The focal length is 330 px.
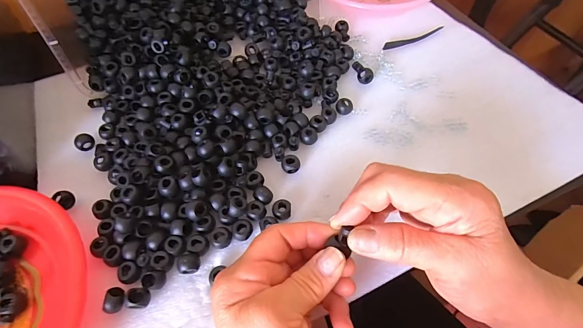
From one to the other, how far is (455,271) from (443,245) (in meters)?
0.015

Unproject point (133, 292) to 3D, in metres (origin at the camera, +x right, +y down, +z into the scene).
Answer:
(-0.117, 0.095, 0.242)

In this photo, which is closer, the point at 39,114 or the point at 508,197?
the point at 508,197

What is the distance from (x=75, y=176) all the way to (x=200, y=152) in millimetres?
134

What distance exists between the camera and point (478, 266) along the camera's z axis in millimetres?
172

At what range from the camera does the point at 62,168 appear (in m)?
0.328

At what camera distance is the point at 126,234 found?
0.266 meters

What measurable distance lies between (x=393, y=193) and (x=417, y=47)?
279 millimetres

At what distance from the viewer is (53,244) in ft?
0.893

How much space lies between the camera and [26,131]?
1.087ft

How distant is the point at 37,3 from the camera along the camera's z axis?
34.4 centimetres

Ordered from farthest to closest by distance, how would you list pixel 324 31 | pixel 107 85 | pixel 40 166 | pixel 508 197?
pixel 324 31
pixel 107 85
pixel 40 166
pixel 508 197

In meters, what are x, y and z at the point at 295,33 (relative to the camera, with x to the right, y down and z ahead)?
(0.004, -0.156, 0.388)

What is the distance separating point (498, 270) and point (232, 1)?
1.378 ft

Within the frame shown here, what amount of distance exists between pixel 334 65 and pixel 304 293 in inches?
10.39

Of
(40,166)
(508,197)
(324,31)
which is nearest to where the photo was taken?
(508,197)

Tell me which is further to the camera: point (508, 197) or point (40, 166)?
point (40, 166)

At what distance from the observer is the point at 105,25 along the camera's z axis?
14.59 inches

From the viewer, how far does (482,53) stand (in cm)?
38.4

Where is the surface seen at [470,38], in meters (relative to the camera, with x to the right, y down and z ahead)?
(0.220, -0.154, 0.402)

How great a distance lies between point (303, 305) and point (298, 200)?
114 mm

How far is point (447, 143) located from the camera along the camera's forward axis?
12.74 inches

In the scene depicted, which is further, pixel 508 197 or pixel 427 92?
pixel 427 92
